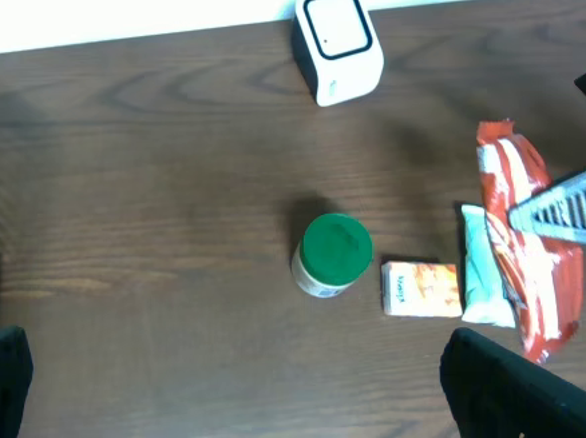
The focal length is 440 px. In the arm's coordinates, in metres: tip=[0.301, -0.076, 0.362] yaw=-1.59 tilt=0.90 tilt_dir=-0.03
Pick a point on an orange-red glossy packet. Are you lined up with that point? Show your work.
Orange-red glossy packet: pixel (541, 262)
Spot straight below the gripper: (222, 391)
Gap right in the picture ~ 0.221 m
Gap up in the picture ~ 0.080 m
Picture right, in the arm's axes = (cos(yaw), sin(yaw)) = (cos(-1.59), sin(-1.59)) = (-0.019, -1.000)
Picture up, in the arm's axes = (-sin(yaw), cos(yaw)) = (1.000, -0.019)
Move = gap right * picture right + gap up * picture up = 0.221 * (-0.019, -1.000) + 0.080 * (1.000, -0.019) = (0.076, -0.223) m
Goal = tip + move = (0.301, -0.076) + (0.076, -0.223) = (0.377, -0.299) m
Distance to move = sqrt(0.076**2 + (-0.223)**2) = 0.236 m
Lined up (within 0.02 m)? 0.236 >= 0.02, so no
